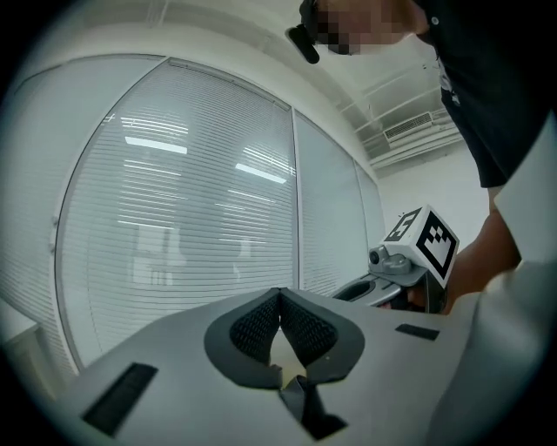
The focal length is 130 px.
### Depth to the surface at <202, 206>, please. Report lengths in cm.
The surface at <202, 206> sits about 47.1 centimeters away.

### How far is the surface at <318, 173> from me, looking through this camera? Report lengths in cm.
That's 95.6 centimeters.

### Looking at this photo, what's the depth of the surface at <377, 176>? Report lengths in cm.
I'd estimate 225.5 centimeters.

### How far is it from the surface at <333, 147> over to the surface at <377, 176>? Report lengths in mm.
1757 millimeters or so.

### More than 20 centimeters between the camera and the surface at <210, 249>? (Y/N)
Y

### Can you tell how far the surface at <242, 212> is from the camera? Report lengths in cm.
About 56.5 centimeters from the camera.

